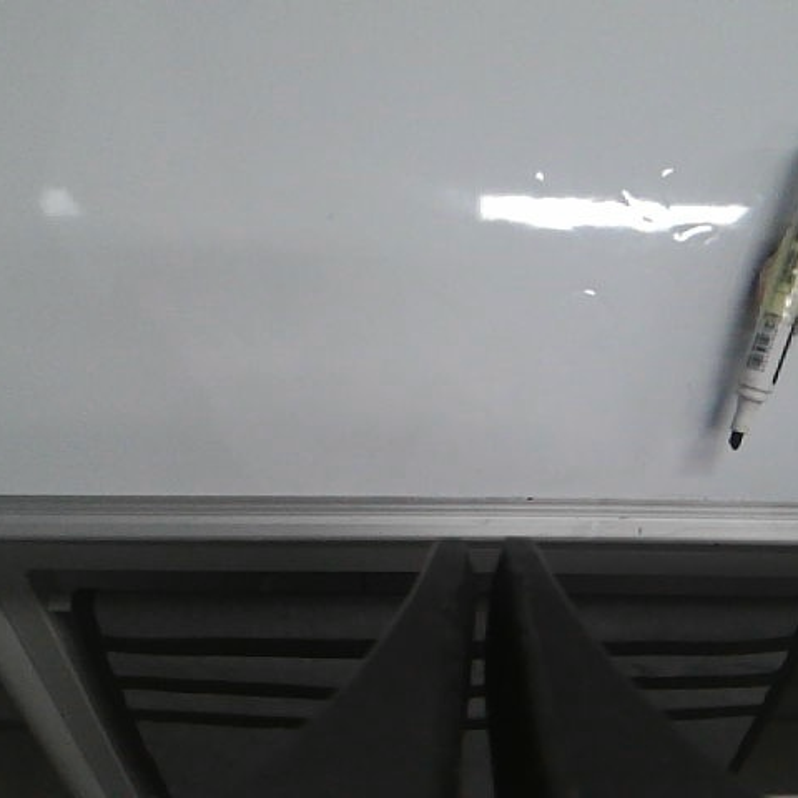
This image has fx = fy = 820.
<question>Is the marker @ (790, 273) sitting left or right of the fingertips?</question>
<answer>Going by the photo, right.</answer>
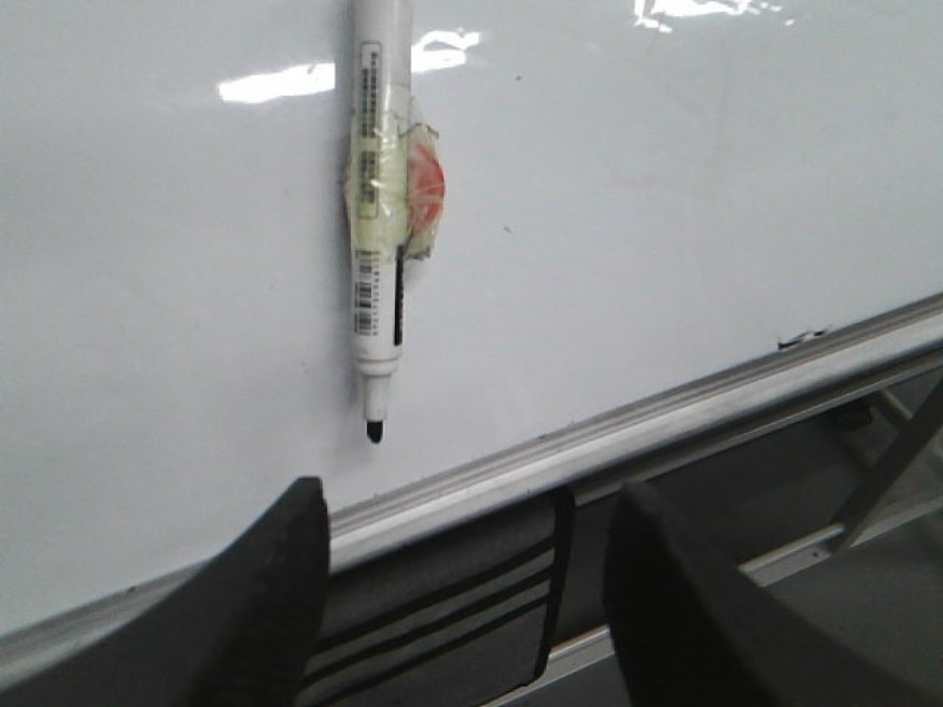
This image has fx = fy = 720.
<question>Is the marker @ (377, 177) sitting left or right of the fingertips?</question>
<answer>Going by the photo, left.</answer>
